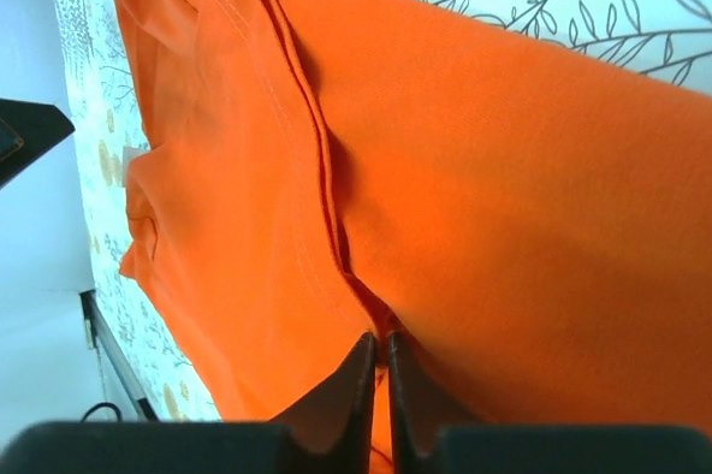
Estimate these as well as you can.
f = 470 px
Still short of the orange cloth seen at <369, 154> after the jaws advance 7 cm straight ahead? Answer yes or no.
No.
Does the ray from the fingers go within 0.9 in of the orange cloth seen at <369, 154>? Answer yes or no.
No.
